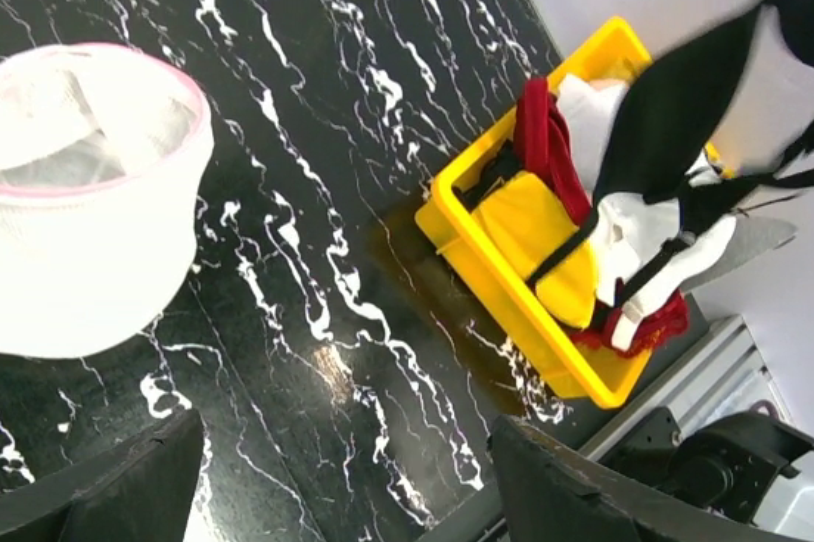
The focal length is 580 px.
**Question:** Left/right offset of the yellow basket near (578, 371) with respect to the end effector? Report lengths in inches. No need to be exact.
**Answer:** 7 inches right

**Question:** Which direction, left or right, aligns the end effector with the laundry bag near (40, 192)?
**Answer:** left

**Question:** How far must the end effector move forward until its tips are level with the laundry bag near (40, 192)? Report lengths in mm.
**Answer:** 131 millimetres

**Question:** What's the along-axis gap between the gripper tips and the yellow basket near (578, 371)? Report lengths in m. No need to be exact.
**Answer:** 0.21 metres

